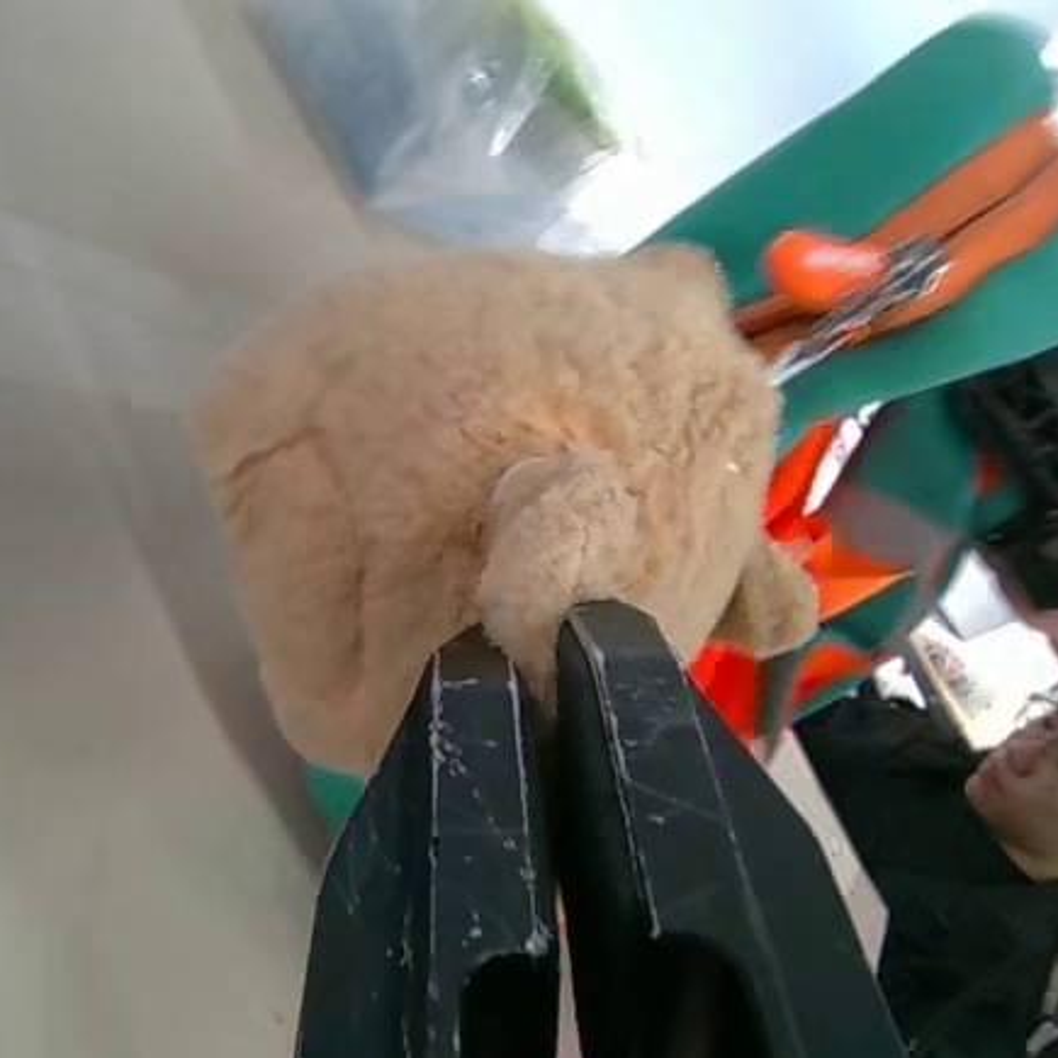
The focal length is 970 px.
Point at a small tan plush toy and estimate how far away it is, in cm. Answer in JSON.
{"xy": [468, 439], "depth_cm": 11.2}
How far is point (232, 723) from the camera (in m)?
0.243
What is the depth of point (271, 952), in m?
0.215
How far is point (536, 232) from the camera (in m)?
0.617
